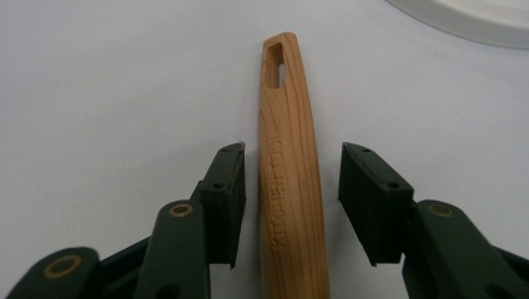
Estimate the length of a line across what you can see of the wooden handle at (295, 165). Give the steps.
Physical span ≈ 1.9 cm
Endpoints: (260, 168), (317, 164)
Span in the image = √((317 − 260)² + (168 − 164)²) = 57 px
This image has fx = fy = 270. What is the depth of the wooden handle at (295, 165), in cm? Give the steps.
Distance = focal length × physical span / span in the image = 270 × 1.9 / 57 = 9.0 cm
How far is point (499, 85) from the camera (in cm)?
12.2
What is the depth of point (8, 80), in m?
0.117
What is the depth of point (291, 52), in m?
0.099
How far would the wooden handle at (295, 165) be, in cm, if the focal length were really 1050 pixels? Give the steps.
Distance = focal length × physical span / span in the image = 1050 × 1.9 / 57 = 35.0 cm
